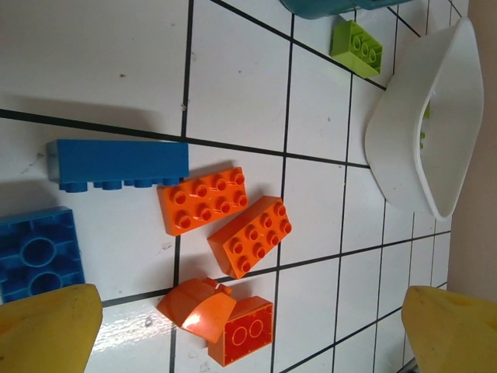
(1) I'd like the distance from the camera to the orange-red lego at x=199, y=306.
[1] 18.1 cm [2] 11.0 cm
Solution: 1
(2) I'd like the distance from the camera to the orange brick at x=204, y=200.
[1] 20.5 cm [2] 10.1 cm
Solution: 1
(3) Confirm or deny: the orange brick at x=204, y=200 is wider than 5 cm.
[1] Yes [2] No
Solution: 2
